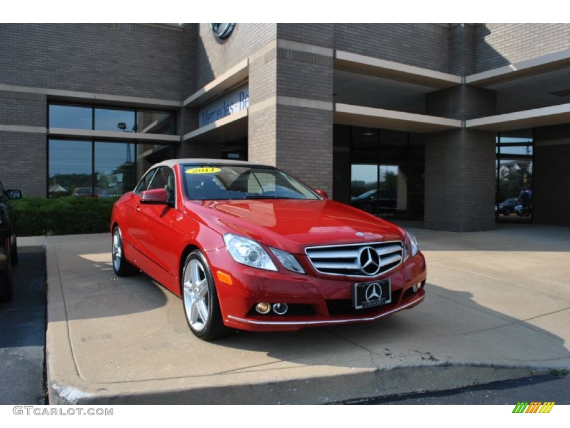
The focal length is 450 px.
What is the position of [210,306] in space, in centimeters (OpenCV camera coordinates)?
(-58, 71, 349)

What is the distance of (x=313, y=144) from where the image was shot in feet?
32.8

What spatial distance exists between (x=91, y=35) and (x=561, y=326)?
14.4 metres

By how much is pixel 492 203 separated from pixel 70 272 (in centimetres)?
1076

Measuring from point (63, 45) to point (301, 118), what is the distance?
27.9ft

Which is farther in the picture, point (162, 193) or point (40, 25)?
point (40, 25)

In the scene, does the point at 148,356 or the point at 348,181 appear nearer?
the point at 148,356

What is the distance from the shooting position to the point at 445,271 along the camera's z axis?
22.3 feet

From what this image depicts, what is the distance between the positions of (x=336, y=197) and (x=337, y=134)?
232 centimetres

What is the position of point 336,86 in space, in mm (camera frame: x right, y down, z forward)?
(1431, -3535, 12500)

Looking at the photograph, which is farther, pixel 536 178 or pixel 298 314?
pixel 536 178

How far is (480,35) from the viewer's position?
39.7 ft

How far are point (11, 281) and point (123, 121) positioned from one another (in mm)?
10341

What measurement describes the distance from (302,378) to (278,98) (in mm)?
7313

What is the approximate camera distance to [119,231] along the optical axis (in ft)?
19.9

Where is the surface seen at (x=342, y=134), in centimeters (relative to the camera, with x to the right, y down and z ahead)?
(214, -294, 1669)

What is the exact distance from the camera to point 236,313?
3.28 m

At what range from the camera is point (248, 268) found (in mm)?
3246

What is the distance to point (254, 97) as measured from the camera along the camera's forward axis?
10289 mm

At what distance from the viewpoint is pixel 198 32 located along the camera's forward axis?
48.4ft

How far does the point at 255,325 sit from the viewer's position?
3219mm

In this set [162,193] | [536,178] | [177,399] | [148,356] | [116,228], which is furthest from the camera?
[536,178]

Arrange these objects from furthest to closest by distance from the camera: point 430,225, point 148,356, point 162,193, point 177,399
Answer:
point 430,225, point 162,193, point 148,356, point 177,399
